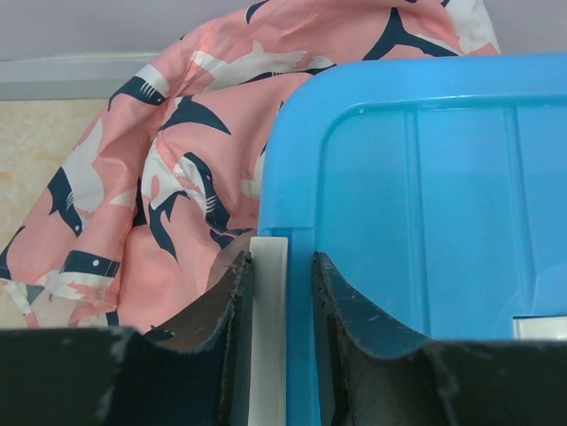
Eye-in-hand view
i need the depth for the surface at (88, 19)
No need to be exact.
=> Roughly 32 cm from the viewpoint.
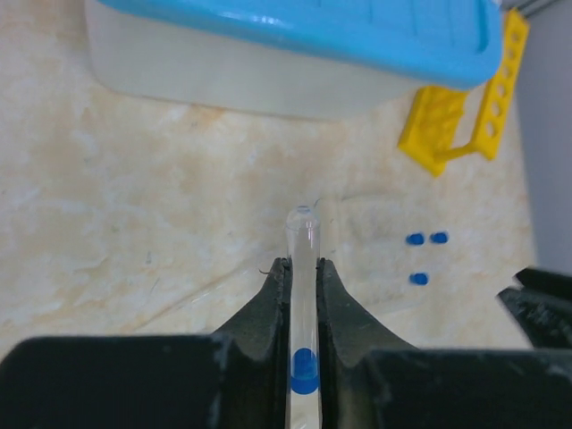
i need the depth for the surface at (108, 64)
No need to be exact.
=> Roughly 30 cm from the viewpoint.
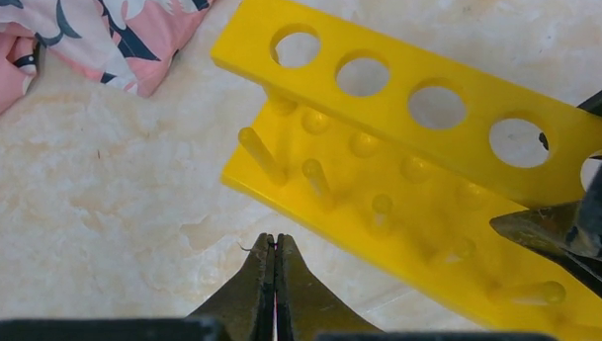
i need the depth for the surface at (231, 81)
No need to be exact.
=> Roughly 39 cm from the viewpoint.
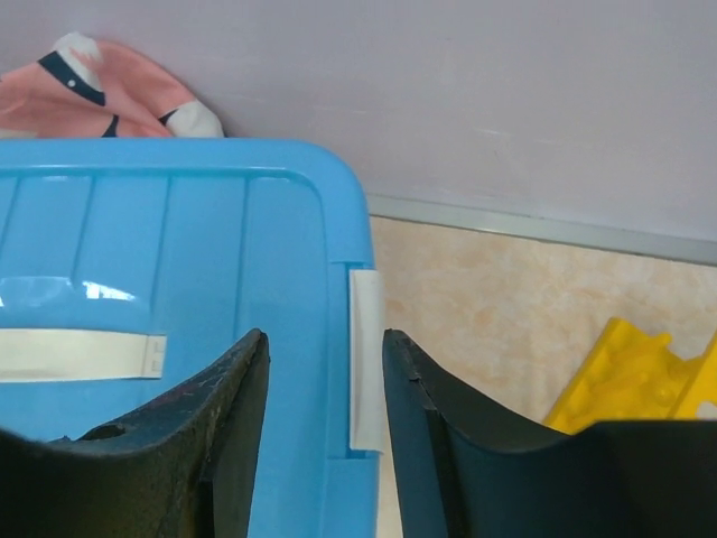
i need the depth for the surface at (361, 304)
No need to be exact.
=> Roughly 23 cm from the viewpoint.
